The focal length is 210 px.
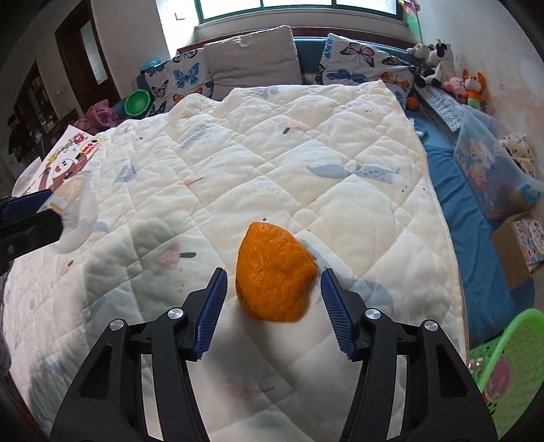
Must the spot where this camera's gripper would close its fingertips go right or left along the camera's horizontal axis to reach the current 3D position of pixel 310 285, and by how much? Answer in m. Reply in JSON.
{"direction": "right", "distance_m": 0.022}

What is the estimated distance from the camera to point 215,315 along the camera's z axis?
9.3 cm

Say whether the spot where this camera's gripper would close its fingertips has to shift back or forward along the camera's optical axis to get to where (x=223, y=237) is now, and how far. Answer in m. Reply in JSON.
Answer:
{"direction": "forward", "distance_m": 0.030}

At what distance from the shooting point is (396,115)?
0.23 meters

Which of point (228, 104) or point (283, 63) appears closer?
point (228, 104)

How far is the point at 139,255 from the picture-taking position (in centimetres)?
15.7

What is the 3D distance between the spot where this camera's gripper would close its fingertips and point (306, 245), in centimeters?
3.4

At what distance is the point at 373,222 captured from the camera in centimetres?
15.2

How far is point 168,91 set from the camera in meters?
1.15

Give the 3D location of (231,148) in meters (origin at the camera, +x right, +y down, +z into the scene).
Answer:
(-0.050, -0.084, 0.233)

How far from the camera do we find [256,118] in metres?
0.26

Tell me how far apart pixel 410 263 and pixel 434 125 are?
3.804 feet

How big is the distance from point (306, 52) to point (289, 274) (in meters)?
1.39

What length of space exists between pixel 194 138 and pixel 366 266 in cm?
25.9

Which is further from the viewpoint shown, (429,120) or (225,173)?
(429,120)

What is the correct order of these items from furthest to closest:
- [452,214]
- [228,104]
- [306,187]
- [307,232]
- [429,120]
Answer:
[429,120], [452,214], [228,104], [306,187], [307,232]

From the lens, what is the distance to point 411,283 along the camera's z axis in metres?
0.12

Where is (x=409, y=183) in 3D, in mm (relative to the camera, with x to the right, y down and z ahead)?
(132, -35, 171)

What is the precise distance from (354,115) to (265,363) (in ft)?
0.94

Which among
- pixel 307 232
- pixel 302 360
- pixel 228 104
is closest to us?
pixel 302 360

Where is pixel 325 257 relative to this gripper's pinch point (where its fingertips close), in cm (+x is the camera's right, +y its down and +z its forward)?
(3.4, -1.0, 1.1)

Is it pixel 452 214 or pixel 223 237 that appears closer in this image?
pixel 223 237

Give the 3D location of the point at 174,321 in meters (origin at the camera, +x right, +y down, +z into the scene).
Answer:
(-0.039, 0.039, 0.068)

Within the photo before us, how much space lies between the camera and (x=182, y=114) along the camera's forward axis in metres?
0.31

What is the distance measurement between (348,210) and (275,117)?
17.4 centimetres

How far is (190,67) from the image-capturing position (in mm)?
1066

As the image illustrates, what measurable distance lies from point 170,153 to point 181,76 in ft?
4.37
